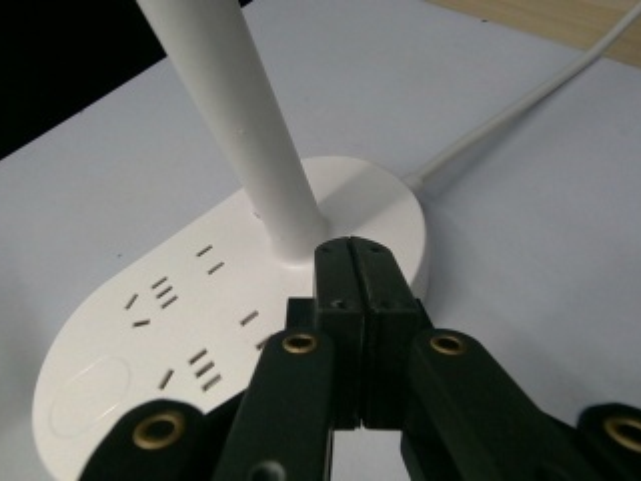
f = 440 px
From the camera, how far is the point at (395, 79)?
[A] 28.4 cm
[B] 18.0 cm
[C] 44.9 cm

A

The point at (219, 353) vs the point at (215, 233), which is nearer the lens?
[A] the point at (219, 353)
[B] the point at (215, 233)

A

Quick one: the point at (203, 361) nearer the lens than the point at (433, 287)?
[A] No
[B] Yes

B

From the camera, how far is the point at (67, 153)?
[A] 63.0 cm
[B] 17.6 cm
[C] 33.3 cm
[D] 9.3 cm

C

